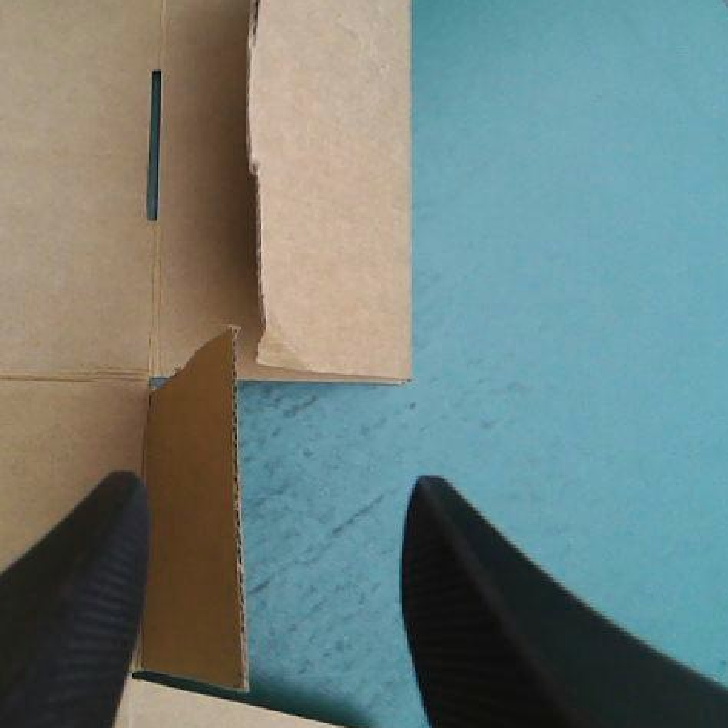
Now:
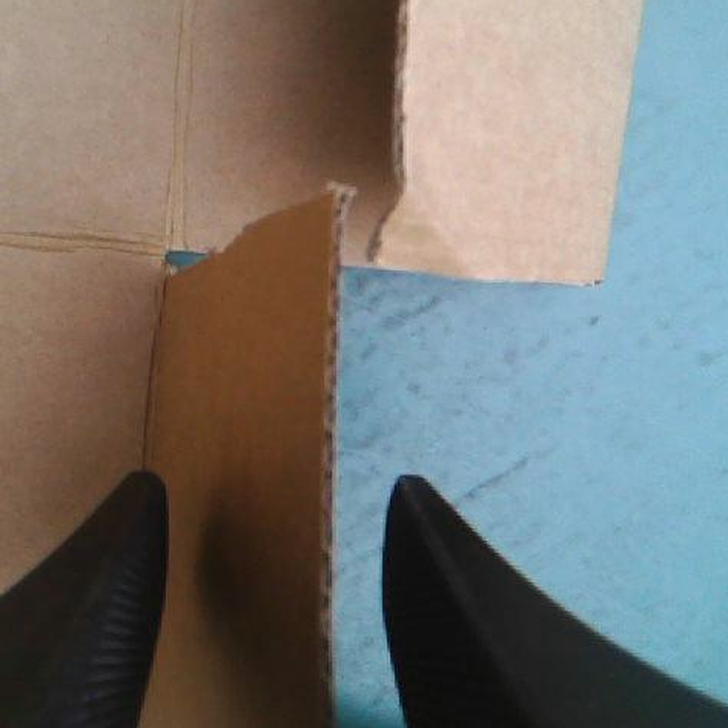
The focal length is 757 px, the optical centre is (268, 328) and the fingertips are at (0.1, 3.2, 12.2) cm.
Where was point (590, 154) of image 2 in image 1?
[382, 307]
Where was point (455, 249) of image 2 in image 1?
[298, 355]
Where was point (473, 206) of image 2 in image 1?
[306, 335]
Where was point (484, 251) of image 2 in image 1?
[316, 357]
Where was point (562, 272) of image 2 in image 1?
[372, 371]
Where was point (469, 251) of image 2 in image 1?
[307, 356]
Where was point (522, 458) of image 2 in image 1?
[380, 495]
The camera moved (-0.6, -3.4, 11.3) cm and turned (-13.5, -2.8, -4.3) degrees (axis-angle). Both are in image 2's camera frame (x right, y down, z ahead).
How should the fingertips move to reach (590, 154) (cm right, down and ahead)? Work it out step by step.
In image 1: (382, 307)
Lens distortion: small
With the camera's turn undone = (382, 307) rotated by (13.5, 2.8, 4.3) degrees = (433, 134)
Shift in x = 433 − 590 = -157 px
Pixels from centre = 433 − 268 = 165 px
Depth = (focal length × move right − pixels from centre × move ahead) ÷ shift = (757 × (-0.6) − 165 × 11.3) ÷ (-157) = (-454.2 − 1864.5) ÷ (-157) = -2318.7 ÷ (-157) = 14.8 cm
Right of the camera = (x − centre x) × depth ÷ focal length = (590 − 268) × 14.8 ÷ 757 = 6.3 cm
Down from the camera = (y − centre y) × depth ÷ focal length = (154 − 328) × 14.8 ÷ 757 = -3.4 cm
Offset = (right, down, depth) − fingertips = (6.3, -3.4, 14.8) − (0.1, 3.2, 12.2) = (6.2, -6.6, 2.6) cm
Would closing now pinch that exact spot? no
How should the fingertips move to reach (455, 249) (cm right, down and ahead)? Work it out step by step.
In image 1: (298, 355)
Lens distortion: small
With the camera's turn undone = (298, 355) rotated by (13.5, 2.8, 4.3) degrees = (341, 178)
Shift in x = 341 − 455 = -114 px
Pixels from centre = 341 − 268 = 73 px
Depth = (focal length × move right − pixels from centre × move ahead) ÷ shift = (757 × (-0.6) − 73 × 11.3) ÷ (-114) = (-454.2 − 824.9) ÷ (-114) = -1279.1 ÷ (-114) = 11.2 cm
Right of the camera = (x − centre x) × depth ÷ focal length = (455 − 268) × 11.2 ÷ 757 = 2.8 cm
Down from the camera = (y − centre y) × depth ÷ focal length = (249 − 328) × 11.2 ÷ 757 = -1.2 cm
Offset = (right, down, depth) − fingertips = (2.8, -1.2, 11.2) − (0.1, 3.2, 12.2) = (2.7, -4.4, -1.0) cm
Would closing now pinch that exact spot? no
